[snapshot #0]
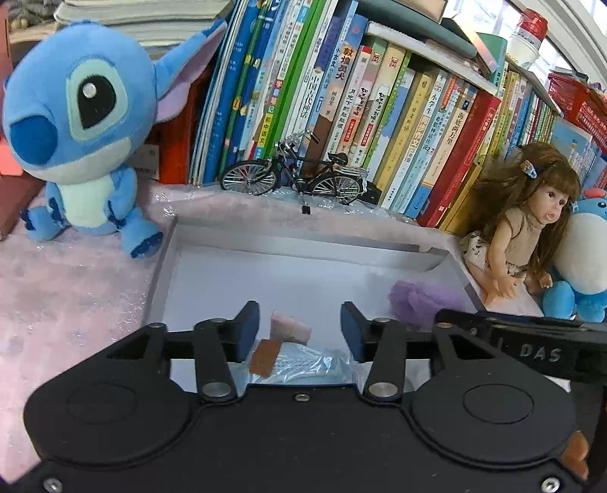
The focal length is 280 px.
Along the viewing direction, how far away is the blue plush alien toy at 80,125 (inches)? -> I'd say 4.9 inches.
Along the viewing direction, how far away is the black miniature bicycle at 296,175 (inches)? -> That's 13.4 inches.
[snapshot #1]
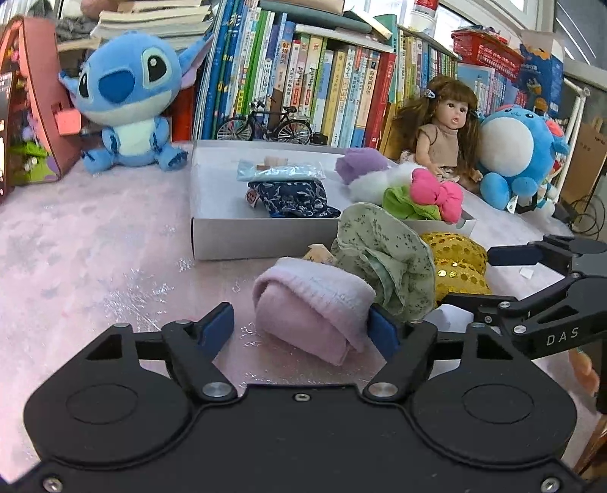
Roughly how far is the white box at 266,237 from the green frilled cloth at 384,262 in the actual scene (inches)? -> Roughly 3.3 inches.
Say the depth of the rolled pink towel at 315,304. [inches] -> Approximately 4.9 inches.
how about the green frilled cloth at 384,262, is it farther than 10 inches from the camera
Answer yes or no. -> No.
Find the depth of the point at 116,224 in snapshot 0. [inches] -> It's about 7.9 inches away.
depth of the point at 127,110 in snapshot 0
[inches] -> About 5.8 inches.
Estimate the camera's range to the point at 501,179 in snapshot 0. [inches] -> Roughly 12.5 inches.
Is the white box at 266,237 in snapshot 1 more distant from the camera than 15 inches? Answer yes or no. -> No.
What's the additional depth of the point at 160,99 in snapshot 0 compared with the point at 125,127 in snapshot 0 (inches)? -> The point at 160,99 in snapshot 0 is farther by 1.1 inches.
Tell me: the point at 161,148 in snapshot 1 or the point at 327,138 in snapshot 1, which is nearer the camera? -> The point at 161,148 in snapshot 1, by the look of it.
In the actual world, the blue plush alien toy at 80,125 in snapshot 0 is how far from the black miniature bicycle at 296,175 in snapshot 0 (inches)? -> Around 10.0 inches.
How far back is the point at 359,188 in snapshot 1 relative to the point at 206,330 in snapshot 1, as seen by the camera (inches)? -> 8.3 inches farther.
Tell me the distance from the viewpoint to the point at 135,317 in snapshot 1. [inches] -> Around 5.7 inches.
